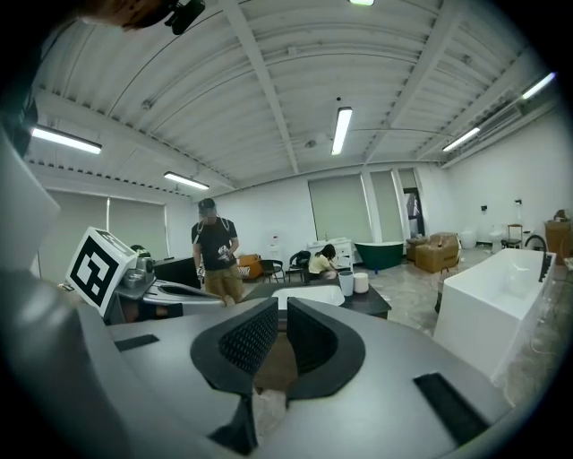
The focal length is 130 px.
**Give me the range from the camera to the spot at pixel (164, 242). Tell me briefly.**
Looks like 11.2 ft.

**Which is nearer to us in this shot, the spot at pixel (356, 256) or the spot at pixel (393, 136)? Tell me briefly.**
Closer: the spot at pixel (393, 136)

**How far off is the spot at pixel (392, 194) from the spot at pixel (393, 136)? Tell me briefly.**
approx 5.4 ft

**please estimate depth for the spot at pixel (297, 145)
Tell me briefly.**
Around 8.3 ft.

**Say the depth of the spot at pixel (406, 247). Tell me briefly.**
Depth: 9.4 ft.

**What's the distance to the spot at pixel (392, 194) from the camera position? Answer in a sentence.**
I'd say 10.5 ft.

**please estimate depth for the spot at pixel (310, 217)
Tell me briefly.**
11.8 ft.

